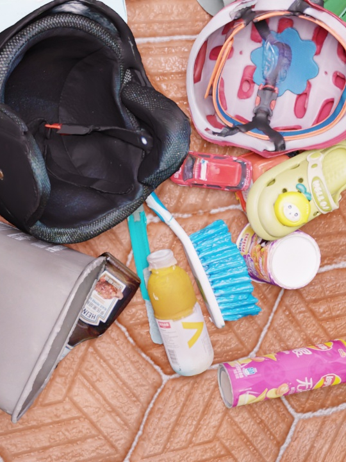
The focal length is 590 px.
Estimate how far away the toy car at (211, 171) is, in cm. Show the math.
Edge pixels: (173, 173), (252, 182)
Actual span ~ 11.0 cm
Span in the image = sqrt((252 - 173)**2 + (182 - 173)**2) = 80 px
Depth = focal length * actual span / span in the image = 590 * 11.0 / 80 = 81.1 cm
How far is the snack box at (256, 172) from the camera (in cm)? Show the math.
Edge pixels: (287, 154), (241, 209)
Actual span ~ 10.4 cm
Span in the image = sqrt((287 - 241)**2 + (209 - 154)**2) = 72 px
Depth = focal length * actual span / span in the image = 590 * 10.4 / 72 = 85.2 cm
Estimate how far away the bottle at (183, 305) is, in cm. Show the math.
Edge pixels: (158, 250), (196, 375)
Actual span ~ 18.9 cm
Span in the image = sqrt((196 - 158)**2 + (375 - 250)**2) = 131 px
Depth = focal length * actual span / span in the image = 590 * 18.9 / 131 = 85.1 cm
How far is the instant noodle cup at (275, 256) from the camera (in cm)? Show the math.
Edge pixels: (240, 254), (320, 254)
Actual span ~ 11.9 cm
Span in the image = 320 - 240 = 80 px
Depth = focal length * actual span / span in the image = 590 * 11.9 / 80 = 87.8 cm
